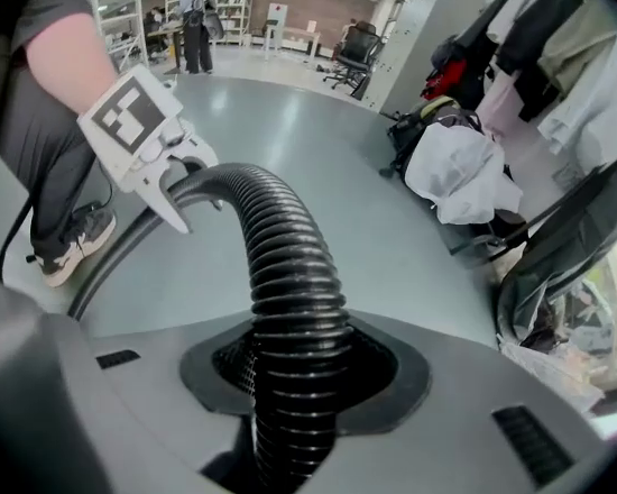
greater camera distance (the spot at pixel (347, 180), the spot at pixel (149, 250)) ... the spot at pixel (347, 180)
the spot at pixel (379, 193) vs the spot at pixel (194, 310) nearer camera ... the spot at pixel (194, 310)
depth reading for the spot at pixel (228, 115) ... 63.6 centimetres
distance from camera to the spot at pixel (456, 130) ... 41.3 centimetres
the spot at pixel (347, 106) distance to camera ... 99.0 centimetres
